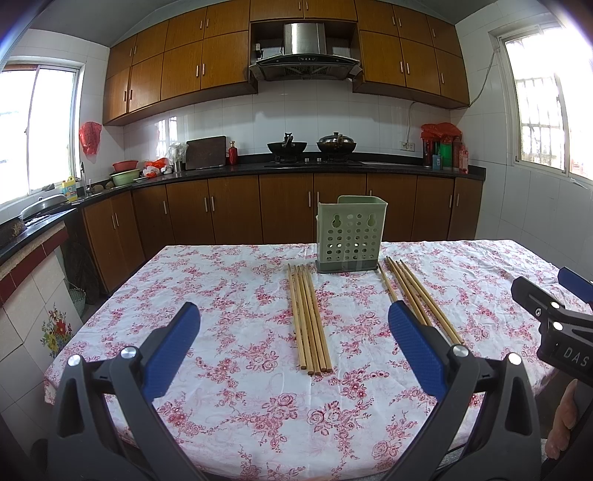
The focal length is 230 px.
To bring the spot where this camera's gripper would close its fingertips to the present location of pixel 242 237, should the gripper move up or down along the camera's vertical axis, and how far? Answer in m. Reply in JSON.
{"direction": "up", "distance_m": 0.064}

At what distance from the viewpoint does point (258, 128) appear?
1.90m

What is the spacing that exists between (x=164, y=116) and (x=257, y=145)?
3.641 ft

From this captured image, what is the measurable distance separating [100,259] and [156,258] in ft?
4.05

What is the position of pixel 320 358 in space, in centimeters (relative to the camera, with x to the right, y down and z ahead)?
(3.1, 14.1, 24.8)

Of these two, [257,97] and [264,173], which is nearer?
[264,173]

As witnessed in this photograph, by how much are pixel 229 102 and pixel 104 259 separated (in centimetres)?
173.6

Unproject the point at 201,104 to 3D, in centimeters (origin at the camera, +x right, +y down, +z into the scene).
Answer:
(-91.2, -134.4, 179.6)

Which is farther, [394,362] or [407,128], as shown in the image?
[407,128]

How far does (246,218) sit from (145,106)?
1.46 m

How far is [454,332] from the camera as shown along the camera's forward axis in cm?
25.6

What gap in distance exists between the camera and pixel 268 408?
18.7cm

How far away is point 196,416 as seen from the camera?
0.547ft

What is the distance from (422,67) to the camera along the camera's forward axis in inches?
50.91

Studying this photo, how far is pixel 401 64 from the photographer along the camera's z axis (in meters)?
1.31

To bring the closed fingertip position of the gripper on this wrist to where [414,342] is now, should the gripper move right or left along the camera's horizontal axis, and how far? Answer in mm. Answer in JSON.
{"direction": "right", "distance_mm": 52}

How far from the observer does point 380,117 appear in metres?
1.82

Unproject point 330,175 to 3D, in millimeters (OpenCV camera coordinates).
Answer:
(245, -451, 1507)

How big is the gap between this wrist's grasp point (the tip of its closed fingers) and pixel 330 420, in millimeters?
151

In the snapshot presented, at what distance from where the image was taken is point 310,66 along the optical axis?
1.38 m

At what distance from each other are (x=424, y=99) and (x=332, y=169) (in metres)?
1.31

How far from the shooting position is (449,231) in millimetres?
1632

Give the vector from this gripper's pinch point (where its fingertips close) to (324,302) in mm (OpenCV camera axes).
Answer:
(49, 64, 232)

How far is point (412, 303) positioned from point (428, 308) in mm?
31

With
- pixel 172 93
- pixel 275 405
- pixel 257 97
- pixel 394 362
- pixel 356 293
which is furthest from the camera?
pixel 257 97

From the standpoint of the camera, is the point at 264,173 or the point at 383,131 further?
the point at 383,131

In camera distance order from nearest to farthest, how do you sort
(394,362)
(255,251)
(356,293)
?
(394,362), (356,293), (255,251)
